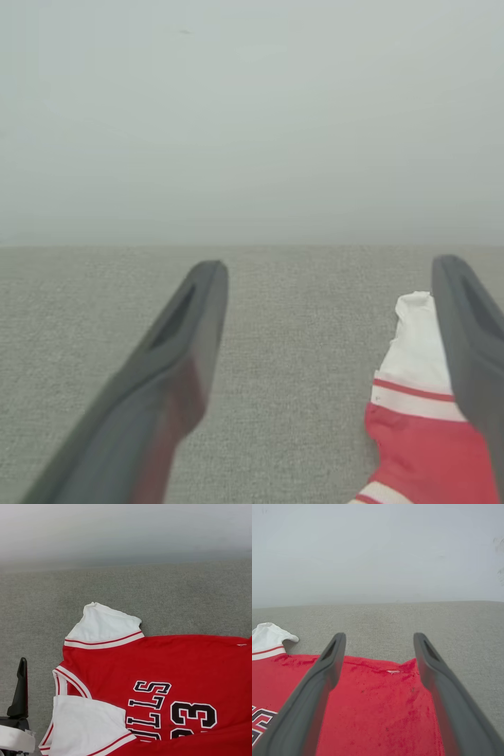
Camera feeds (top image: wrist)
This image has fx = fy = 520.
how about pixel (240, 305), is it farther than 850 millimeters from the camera No.
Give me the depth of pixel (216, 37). It's about 56.8 centimeters away.
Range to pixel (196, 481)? Approximately 26.5 centimeters.
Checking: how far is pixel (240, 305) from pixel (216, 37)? 32.2 centimeters or so.
